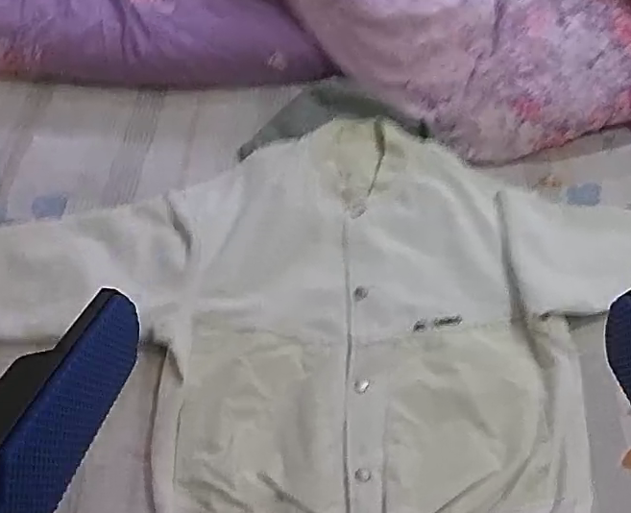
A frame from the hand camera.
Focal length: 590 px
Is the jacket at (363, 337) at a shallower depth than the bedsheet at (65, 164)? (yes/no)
Yes
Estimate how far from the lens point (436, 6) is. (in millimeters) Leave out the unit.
945
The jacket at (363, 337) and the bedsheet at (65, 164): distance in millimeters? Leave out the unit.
558
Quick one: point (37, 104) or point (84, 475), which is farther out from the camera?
point (37, 104)
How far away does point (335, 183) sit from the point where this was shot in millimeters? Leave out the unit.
891
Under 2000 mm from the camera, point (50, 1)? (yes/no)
Yes
